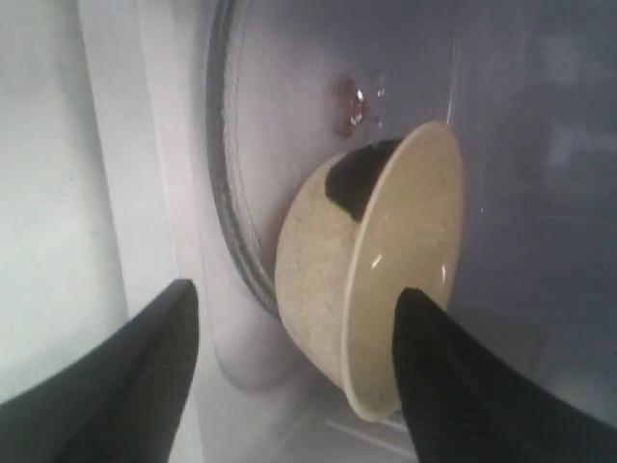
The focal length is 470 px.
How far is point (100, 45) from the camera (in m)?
0.15
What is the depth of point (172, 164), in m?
0.16
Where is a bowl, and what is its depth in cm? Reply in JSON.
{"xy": [333, 240], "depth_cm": 17.2}
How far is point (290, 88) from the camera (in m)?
0.23
